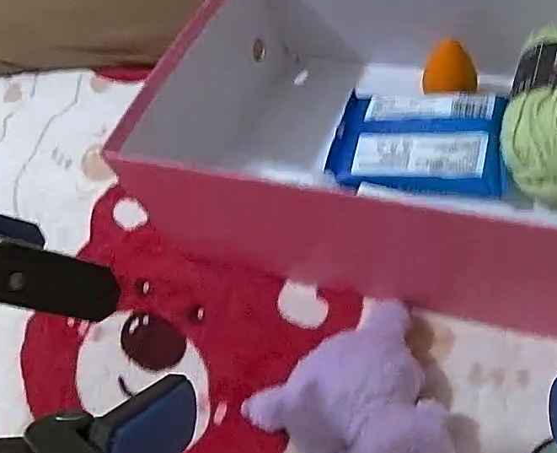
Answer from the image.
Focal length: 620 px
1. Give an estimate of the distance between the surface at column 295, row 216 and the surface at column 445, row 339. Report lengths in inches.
About 4.3 inches
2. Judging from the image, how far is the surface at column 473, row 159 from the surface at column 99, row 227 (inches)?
About 10.9 inches
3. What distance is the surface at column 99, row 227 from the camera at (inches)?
About 18.5 inches
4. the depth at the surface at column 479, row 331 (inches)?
About 13.0 inches
